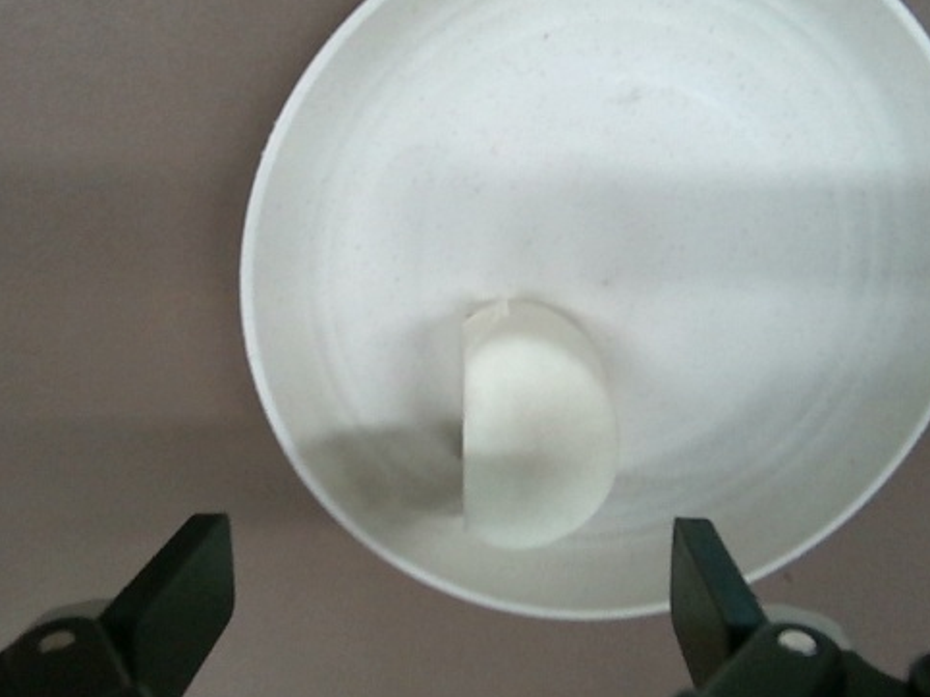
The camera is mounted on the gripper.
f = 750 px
The estimated width of the bun is 0.041 m.
The scene depth at the bun is 0.192 m.
As the crow flies, the bun at pixel [537, 445] to the plate at pixel [743, 153] is 0.098 m.
